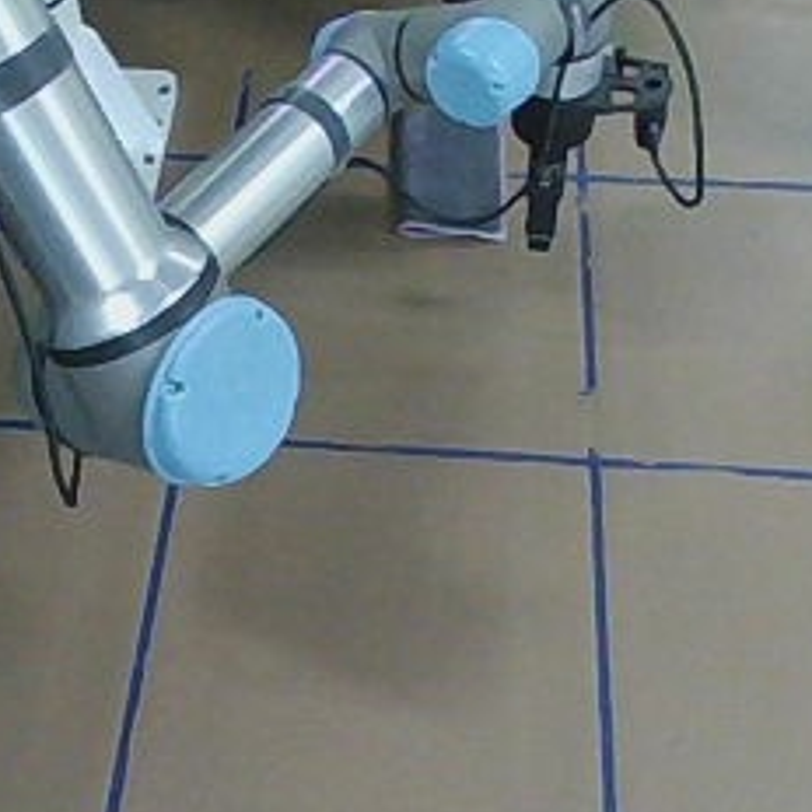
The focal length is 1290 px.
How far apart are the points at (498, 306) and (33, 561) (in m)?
0.541
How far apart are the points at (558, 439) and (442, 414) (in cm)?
11.5
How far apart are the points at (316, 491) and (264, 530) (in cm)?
6.5
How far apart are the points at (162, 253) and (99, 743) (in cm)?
48.8
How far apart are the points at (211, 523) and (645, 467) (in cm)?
41.5
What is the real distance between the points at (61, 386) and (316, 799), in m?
0.420
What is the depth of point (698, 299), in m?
1.362
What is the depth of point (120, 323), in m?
0.735
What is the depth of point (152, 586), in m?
1.156
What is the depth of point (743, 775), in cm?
105.5
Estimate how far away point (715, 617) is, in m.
1.143
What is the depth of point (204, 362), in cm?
74.3
